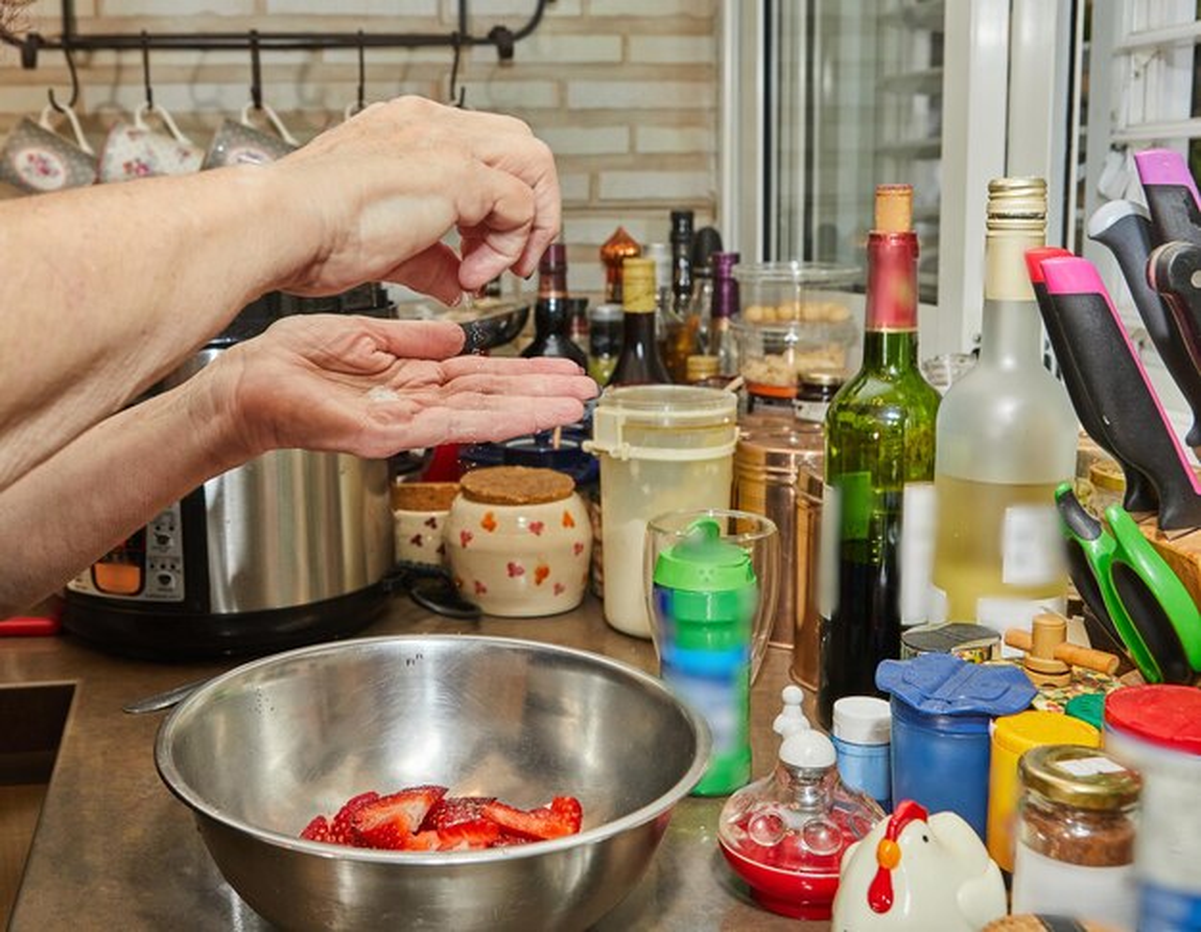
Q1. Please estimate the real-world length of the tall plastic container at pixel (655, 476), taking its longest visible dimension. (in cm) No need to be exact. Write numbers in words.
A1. Eighteen centimetres.

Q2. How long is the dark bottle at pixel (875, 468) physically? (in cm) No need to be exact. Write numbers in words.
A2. Thirty-five centimetres.

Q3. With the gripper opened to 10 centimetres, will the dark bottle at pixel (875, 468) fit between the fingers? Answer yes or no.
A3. Yes.

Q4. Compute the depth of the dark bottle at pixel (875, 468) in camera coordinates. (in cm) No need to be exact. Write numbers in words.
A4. One hundred forty-seven centimetres.

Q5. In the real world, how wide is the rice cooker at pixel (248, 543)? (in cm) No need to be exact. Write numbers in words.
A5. Thirty-two centimetres.

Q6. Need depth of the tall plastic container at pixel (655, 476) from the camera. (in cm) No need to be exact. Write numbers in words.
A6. One hundred seventy centimetres.

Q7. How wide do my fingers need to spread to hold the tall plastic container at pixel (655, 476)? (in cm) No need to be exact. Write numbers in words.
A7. Eleven centimetres.

